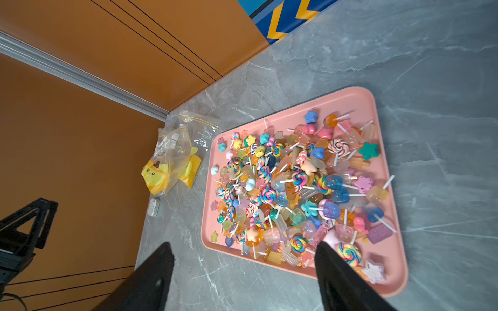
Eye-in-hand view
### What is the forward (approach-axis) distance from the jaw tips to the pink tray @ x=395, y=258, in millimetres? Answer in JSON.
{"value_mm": 70}

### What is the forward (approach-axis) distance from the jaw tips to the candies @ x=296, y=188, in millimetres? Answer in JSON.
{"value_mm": 160}

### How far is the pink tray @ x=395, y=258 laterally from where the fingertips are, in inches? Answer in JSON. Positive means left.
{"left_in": -7.0}

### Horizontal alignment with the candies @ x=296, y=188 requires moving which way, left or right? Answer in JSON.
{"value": "right"}

